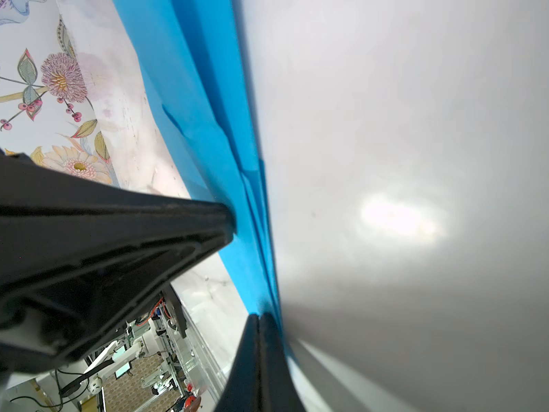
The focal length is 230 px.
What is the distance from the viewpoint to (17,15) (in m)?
0.387

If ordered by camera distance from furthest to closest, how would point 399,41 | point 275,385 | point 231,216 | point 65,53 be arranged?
point 65,53 > point 231,216 > point 275,385 > point 399,41

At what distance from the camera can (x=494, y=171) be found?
3.0 centimetres

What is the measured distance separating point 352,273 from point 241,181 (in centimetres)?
3.9

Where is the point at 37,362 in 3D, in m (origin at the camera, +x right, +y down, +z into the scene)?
(-0.079, 0.049, 0.073)

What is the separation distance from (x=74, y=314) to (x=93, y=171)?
23.86 inches

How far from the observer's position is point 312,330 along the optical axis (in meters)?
0.075

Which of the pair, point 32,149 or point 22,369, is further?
point 32,149

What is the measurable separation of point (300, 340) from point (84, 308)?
80mm

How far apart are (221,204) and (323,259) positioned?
0.044m

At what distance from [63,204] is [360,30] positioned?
0.082 metres

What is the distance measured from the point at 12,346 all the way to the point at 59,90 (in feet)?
2.017

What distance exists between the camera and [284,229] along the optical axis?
0.069 metres

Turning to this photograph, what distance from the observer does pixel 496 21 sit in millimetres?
26

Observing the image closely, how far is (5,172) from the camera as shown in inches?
2.38

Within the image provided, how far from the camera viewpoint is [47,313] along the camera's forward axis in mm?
74

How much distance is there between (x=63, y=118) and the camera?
47.1 cm

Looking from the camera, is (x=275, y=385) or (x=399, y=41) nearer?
(x=399, y=41)

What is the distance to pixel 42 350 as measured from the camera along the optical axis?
7.2 centimetres

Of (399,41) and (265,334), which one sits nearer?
(399,41)

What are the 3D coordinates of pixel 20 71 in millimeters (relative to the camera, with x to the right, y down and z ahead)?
(-506, -251, 410)

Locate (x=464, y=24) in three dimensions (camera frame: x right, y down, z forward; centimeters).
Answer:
(2.2, -2.0, 2.7)

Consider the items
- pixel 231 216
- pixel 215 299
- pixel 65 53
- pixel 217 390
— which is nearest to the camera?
pixel 231 216
